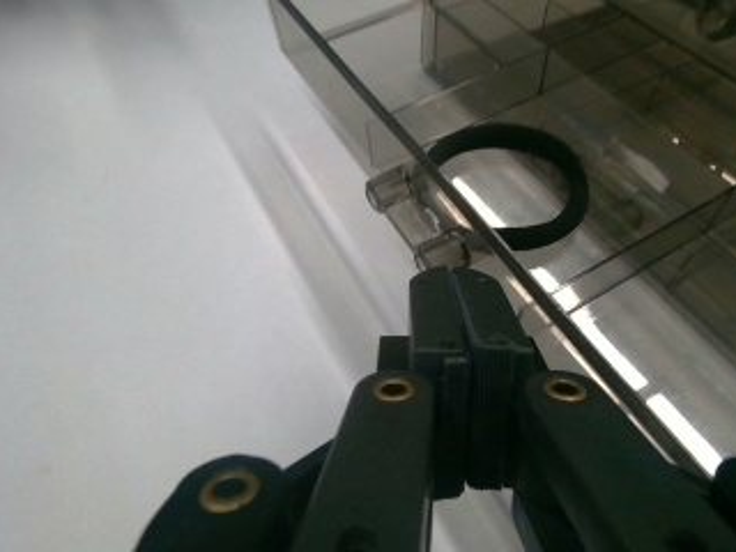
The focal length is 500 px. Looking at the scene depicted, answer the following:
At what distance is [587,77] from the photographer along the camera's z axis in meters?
0.154

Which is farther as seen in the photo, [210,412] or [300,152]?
[300,152]

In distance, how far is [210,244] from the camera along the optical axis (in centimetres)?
18.4

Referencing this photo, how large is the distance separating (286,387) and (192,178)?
3.97 inches

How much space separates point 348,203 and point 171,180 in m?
0.072

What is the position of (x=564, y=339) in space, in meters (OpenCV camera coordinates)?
(0.033, 0.010, 0.081)

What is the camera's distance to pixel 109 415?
0.488ft

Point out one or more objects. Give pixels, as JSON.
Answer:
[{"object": "black ring", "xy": [514, 185]}]

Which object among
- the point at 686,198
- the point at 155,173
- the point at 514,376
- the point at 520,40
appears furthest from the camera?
the point at 155,173

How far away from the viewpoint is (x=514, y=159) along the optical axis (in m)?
0.203

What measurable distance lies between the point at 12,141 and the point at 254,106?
0.332 ft

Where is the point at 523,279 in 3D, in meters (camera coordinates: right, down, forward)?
(0.027, 0.001, 0.085)

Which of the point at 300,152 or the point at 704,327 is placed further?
the point at 300,152

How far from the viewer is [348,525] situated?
0.046 meters

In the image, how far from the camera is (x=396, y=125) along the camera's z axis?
0.369 ft

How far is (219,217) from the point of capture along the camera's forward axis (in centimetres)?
19.2

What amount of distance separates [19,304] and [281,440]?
103mm

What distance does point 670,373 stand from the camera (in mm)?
145
